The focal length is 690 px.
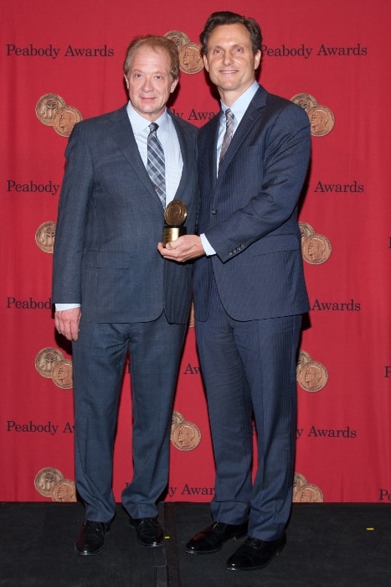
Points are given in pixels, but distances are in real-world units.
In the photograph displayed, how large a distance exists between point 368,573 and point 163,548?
27.9 inches

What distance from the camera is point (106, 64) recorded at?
9.82 ft

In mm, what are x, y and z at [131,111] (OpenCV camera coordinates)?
(-232, -656, 2492)

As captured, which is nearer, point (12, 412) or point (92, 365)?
point (92, 365)

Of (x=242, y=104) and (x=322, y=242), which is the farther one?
(x=322, y=242)

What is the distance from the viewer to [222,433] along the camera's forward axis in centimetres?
252

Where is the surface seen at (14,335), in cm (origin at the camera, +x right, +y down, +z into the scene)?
(-80, 18, 308)

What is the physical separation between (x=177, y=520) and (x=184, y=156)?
141 cm

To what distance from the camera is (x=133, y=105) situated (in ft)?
8.05

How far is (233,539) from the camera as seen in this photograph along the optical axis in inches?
99.6

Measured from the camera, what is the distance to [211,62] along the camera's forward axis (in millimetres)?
2412

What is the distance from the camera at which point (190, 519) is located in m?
2.75

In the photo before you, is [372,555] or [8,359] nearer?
[372,555]

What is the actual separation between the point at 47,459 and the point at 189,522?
79cm

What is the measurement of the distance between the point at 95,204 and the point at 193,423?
1.20m

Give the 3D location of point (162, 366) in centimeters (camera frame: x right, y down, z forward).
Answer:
(-12, 26, 251)

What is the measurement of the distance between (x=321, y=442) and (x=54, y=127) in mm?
1837

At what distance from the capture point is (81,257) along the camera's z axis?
8.02 feet

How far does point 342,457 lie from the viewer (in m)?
3.15

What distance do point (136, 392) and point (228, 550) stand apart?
65 centimetres

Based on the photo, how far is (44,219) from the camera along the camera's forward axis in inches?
120
